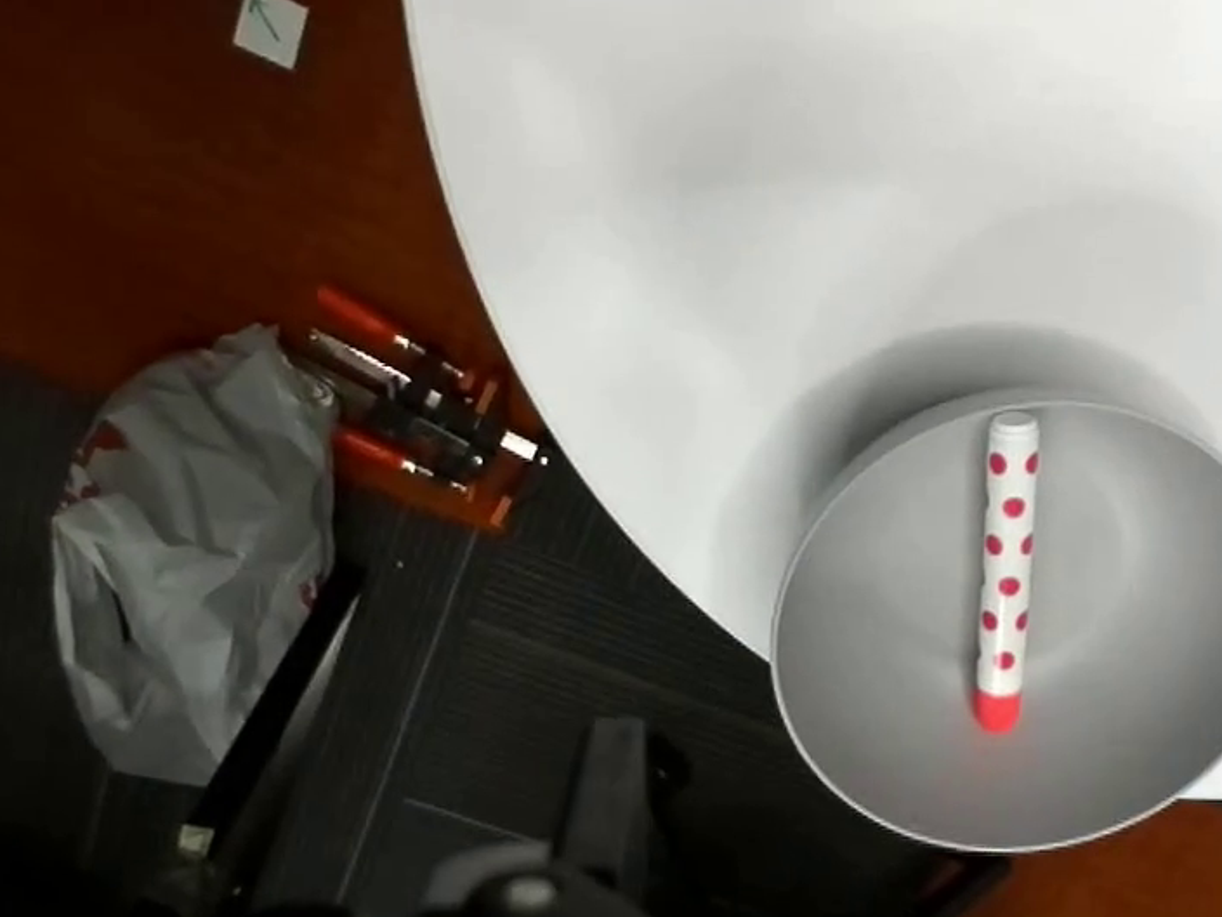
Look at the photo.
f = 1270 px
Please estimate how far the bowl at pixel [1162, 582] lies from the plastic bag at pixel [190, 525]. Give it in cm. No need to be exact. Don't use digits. eighty centimetres
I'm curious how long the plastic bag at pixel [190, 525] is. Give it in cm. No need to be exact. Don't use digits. thirty-eight centimetres
